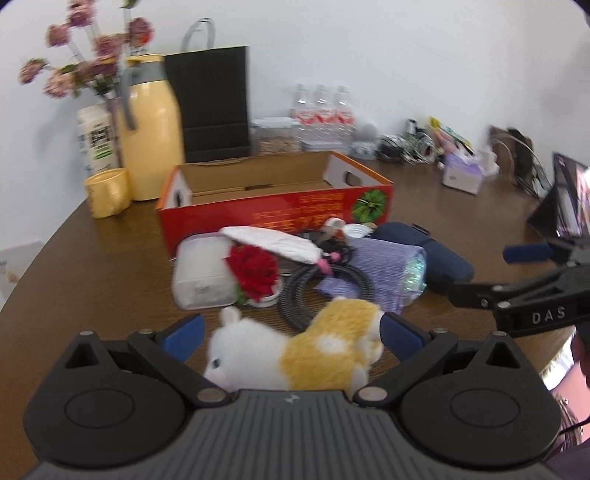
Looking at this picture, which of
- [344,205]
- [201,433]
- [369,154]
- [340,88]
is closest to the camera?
[201,433]

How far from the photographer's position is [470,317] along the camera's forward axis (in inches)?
9.70

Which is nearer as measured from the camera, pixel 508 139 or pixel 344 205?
pixel 344 205

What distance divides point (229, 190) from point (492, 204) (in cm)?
61.3

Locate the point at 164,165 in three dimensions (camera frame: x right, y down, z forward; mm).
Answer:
(-265, -165, 507)

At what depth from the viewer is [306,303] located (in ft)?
0.898

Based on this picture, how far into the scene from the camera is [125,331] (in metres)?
0.231

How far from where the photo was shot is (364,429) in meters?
0.047

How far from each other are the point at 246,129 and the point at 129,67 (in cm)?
33.2

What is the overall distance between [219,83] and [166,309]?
0.551 m

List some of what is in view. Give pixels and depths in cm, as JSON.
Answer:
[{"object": "brown desk", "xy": [92, 273], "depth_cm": 30.9}]

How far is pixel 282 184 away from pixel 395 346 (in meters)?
0.492

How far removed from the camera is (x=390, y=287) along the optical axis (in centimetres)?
25.1

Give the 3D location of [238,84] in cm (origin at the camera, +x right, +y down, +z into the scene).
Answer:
(-13.1, -39.0, 57.3)

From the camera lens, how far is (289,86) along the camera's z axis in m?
0.709

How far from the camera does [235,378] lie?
0.162 meters

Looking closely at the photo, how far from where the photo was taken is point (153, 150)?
0.477 meters
